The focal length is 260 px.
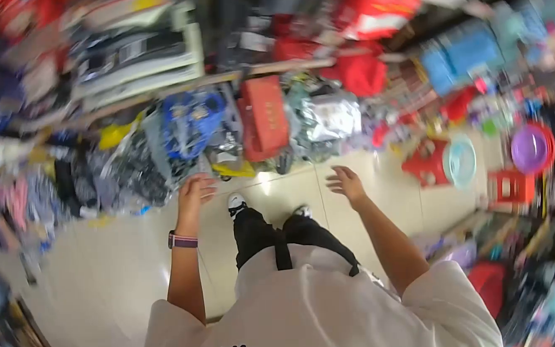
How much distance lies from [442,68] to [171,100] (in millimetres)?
925

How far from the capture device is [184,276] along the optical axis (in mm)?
456

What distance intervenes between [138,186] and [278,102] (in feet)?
2.136

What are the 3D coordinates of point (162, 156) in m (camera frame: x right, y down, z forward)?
(-0.451, -0.062, 0.929)

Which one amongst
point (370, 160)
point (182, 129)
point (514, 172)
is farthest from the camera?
point (514, 172)

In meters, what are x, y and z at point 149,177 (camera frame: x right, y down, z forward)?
(-0.520, 0.020, 0.954)

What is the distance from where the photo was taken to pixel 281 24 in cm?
61.0

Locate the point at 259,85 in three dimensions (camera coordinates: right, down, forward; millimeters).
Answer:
(-67, -311, 876)

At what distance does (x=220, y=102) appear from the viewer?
0.909 m

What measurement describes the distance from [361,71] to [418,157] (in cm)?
124.2

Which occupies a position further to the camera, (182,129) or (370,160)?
(370,160)

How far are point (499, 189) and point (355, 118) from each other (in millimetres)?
2336

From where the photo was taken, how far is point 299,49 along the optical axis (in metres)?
0.659

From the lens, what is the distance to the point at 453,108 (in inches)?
43.82

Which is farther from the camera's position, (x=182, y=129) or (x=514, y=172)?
(x=514, y=172)

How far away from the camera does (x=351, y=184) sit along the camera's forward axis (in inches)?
24.36

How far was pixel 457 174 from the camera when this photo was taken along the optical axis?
1.368 m

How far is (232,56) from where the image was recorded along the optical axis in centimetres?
77.7

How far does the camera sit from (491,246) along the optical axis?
4.394 ft

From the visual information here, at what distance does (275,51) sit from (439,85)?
0.512 meters

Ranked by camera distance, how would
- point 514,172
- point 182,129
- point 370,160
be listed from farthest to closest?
point 514,172 → point 370,160 → point 182,129

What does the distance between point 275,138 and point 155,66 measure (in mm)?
557

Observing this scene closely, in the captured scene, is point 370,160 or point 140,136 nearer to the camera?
point 140,136
